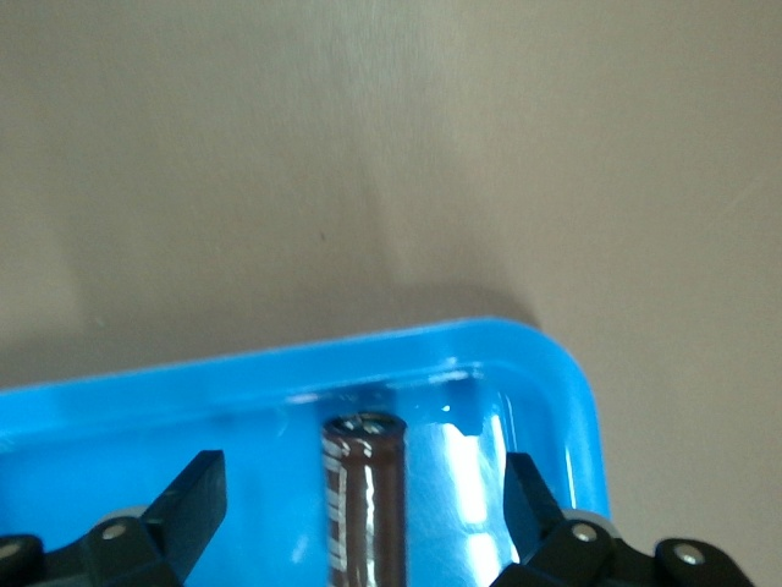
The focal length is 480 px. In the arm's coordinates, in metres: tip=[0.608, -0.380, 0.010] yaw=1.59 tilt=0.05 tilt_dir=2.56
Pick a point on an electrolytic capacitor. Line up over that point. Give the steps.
Electrolytic capacitor: at (363, 500)
Spot straight below the gripper: (365, 477)
Gap right in the image ≈ 0.000 m
Gap up in the image ≈ -0.002 m
Image right, in the arm's axes = (cos(yaw), sin(yaw)) = (cos(1.59), sin(1.59)) = (-0.019, 1.000)
Image up, in the arm's axes = (-sin(yaw), cos(yaw)) = (-1.000, -0.019)
Move = gap right × image right + gap up × image up = 0.000 × (-0.019, 1.000) + (-0.002) × (-1.000, -0.019) = (0.002, 0.000) m
New position = tip + move = (0.608, -0.380) + (0.002, 0.000) = (0.610, -0.380) m
Distance to move = √(0.002² + 0.000²) = 0.002 m
Already lined up (within 0.02 m)? 0.002 < 0.02, so yes
